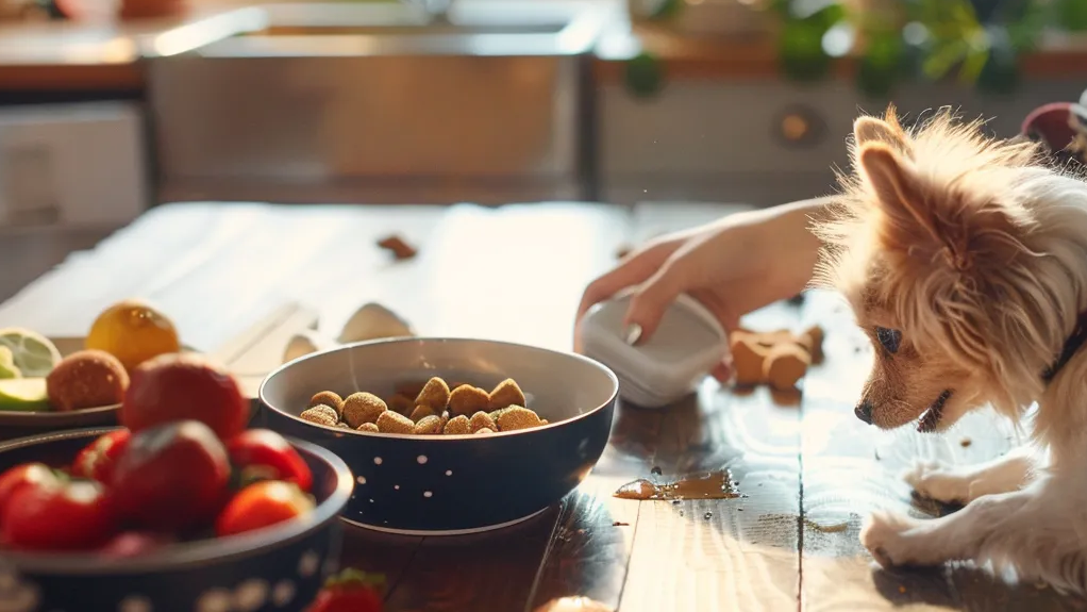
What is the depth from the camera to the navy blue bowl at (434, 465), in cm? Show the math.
Edges: (251, 420), (616, 420)
Physical size across the view ≈ 22.4 cm
Size in pixels = 616 − 251 = 365 px
Focal length ≈ 1480 px
Distance from the camera = focal length × physical size / size in pixels = 1480 × 22.4 / 365 = 90.8 cm
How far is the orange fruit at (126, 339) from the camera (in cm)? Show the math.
Edges: (100, 313), (178, 352)
Physical size across the view ≈ 7.0 cm
Size in pixels = √((178 − 100)² + (352 − 313)²) = 87 px
Distance from the camera = focal length × physical size / size in pixels = 1480 × 7.0 / 87 = 119.1 cm
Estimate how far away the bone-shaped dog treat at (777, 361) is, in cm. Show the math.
Edges: (731, 357), (824, 357)
Physical size across the view ≈ 7.9 cm
Size in pixels = 824 − 731 = 93 px
Distance from the camera = focal length × physical size / size in pixels = 1480 × 7.9 / 93 = 125.7 cm
